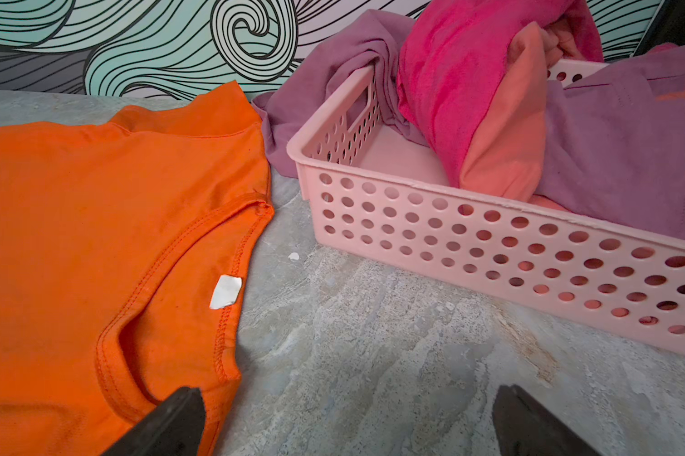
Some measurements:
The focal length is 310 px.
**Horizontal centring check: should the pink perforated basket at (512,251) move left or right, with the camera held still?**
left

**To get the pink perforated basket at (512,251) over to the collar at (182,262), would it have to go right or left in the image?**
left

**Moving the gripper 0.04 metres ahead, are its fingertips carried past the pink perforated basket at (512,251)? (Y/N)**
N

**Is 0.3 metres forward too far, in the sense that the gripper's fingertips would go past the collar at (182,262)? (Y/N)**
Y

